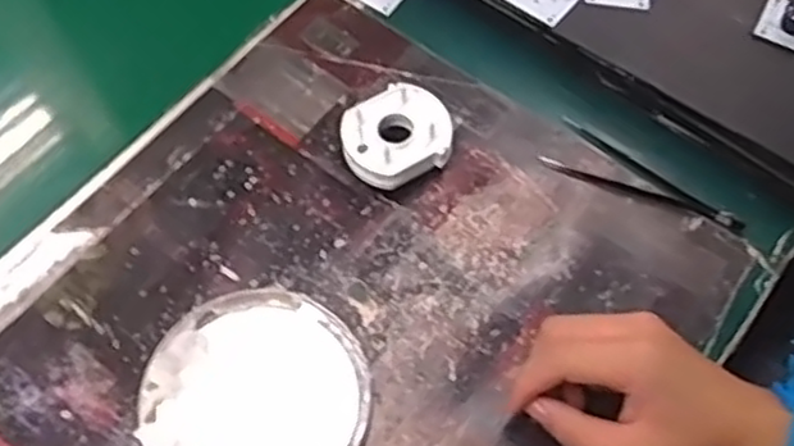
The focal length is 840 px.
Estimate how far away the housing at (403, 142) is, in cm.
55.5
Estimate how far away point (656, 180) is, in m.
0.553
